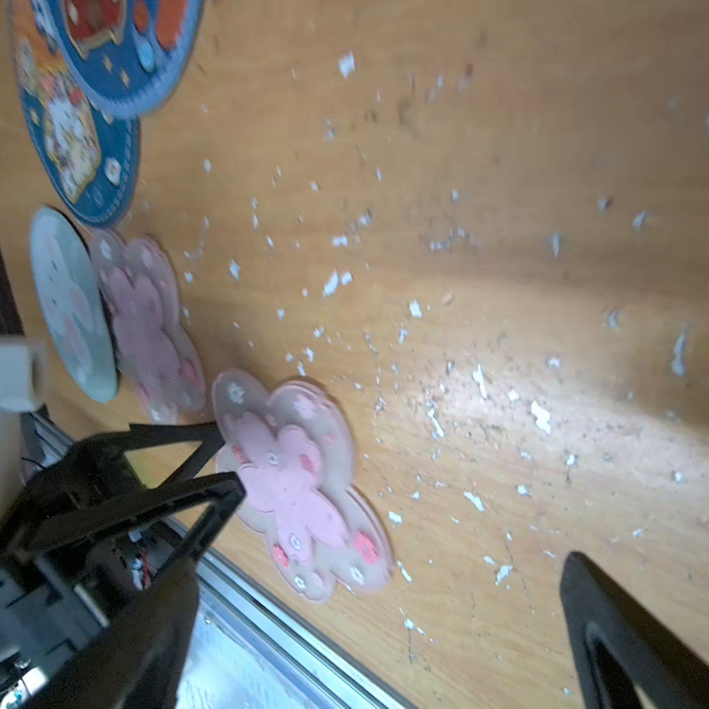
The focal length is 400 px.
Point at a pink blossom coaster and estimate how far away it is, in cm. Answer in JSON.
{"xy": [290, 451], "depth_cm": 23.5}
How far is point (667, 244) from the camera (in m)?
0.109
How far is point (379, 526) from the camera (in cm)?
20.8
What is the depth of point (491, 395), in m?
0.150
